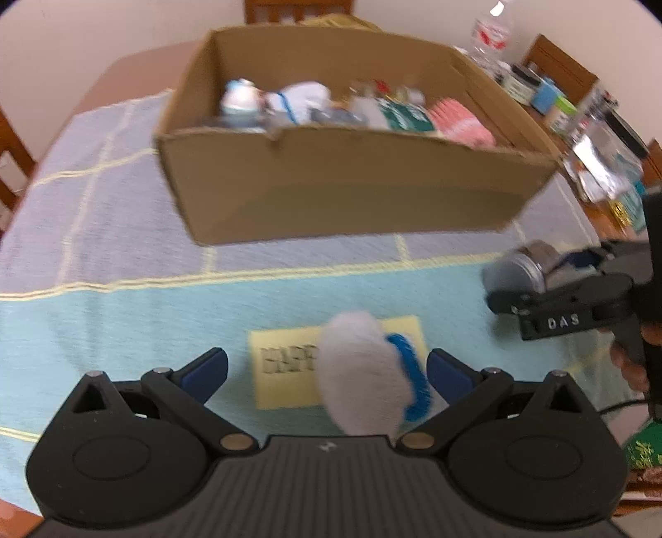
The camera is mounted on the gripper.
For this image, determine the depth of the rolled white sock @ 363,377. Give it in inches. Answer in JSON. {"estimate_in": 7.2}
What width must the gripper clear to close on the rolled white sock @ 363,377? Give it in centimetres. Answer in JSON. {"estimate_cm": 6.7}
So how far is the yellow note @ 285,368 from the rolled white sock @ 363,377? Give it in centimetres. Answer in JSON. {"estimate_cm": 5.0}
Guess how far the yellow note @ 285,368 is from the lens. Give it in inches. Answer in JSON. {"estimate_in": 7.5}
